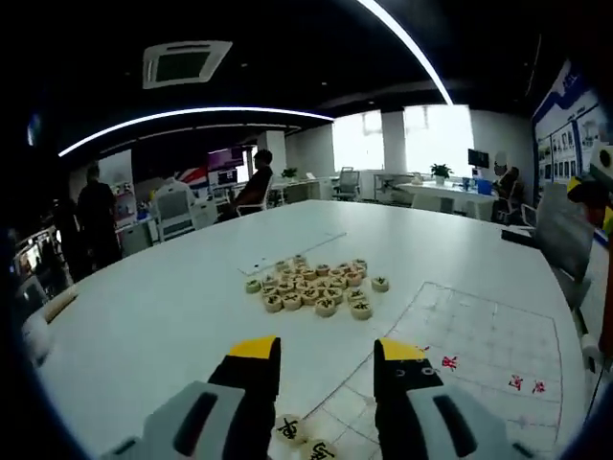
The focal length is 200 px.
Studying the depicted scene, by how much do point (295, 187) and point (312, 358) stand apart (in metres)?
4.152

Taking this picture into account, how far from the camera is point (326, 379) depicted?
159 millimetres

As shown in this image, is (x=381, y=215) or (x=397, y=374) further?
(x=381, y=215)

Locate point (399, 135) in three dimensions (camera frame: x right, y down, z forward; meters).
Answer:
(1.902, -2.680, 4.050)

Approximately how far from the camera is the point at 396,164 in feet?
14.376

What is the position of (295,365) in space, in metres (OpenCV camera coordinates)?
(-0.025, 0.117, 0.177)

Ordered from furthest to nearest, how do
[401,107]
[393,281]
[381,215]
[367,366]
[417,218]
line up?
[401,107] > [381,215] > [417,218] > [393,281] > [367,366]

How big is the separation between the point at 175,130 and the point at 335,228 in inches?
209.26

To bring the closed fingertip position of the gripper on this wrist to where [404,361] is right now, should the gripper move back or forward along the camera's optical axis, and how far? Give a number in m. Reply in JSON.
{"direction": "back", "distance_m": 0.050}

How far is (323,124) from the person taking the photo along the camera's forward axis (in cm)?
532.3

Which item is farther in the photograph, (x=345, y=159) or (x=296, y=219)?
(x=345, y=159)

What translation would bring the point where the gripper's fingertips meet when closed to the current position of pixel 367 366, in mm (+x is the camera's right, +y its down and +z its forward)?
(48, 63, 44)

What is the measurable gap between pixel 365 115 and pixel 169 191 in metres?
4.863

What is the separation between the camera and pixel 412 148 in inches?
156.37

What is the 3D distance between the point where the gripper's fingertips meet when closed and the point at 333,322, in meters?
0.120

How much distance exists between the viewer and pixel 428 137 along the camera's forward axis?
3.604 m

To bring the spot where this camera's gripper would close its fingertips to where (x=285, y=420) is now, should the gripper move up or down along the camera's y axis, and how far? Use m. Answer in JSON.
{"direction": "down", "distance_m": 0.080}

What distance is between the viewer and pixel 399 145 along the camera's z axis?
13.602 ft

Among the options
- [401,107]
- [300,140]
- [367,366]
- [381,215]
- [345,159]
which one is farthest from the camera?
[300,140]

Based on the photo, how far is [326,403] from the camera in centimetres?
13.4

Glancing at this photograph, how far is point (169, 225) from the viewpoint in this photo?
6.039 feet

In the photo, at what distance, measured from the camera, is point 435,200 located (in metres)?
2.496

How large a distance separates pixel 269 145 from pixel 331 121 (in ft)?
6.829

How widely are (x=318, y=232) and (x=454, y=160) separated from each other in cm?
444.2

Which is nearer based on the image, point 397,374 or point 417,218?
point 397,374

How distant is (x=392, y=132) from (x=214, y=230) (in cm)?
488.3

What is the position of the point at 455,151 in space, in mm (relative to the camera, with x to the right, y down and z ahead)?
(2912, -2067, 3299)
